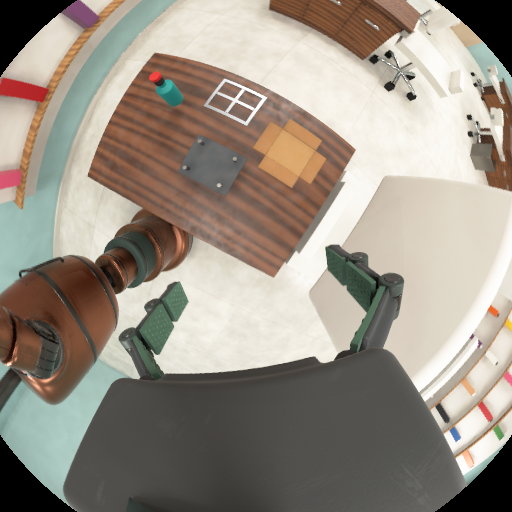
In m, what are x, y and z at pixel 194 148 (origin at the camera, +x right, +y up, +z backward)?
(-0.192, 0.336, -0.501)

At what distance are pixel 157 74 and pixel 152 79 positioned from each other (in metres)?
0.018

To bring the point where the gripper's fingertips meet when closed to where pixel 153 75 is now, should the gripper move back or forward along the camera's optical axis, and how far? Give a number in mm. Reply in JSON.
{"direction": "forward", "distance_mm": 97}

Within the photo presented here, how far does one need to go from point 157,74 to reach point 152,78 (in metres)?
0.016

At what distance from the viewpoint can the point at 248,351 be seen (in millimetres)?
1916

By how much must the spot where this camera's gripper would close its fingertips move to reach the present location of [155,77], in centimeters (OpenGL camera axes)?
(-25.0, 46.7, -10.1)

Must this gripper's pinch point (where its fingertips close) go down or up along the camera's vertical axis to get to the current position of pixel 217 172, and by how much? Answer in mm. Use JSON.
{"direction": "up", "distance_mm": 277}

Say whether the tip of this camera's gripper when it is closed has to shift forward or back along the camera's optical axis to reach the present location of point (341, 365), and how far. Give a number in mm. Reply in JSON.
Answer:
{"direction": "back", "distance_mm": 132}

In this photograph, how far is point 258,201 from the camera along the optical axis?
642 millimetres

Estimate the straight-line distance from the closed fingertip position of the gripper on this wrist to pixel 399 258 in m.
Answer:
0.398

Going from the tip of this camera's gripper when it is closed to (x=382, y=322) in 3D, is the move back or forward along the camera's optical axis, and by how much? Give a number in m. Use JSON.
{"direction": "back", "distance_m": 0.100}

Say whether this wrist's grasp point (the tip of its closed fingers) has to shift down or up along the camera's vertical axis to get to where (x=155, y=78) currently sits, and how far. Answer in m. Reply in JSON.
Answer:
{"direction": "up", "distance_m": 0.464}

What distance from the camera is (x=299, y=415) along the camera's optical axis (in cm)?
2.8

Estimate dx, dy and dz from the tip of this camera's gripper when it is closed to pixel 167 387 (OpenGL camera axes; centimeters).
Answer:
(-2.2, -1.9, 12.9)

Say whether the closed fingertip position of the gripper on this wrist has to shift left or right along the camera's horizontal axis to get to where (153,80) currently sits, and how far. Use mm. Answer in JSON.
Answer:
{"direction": "left", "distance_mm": 255}

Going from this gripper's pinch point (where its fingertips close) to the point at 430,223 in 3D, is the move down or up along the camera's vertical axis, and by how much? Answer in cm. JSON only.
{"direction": "up", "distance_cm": 9.4}

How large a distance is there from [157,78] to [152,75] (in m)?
0.022

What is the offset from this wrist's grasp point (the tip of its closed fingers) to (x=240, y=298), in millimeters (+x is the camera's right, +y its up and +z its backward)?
(-135, -361, -1479)

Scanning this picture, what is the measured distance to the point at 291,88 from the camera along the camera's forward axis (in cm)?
102.7

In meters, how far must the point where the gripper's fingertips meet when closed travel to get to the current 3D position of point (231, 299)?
1.539
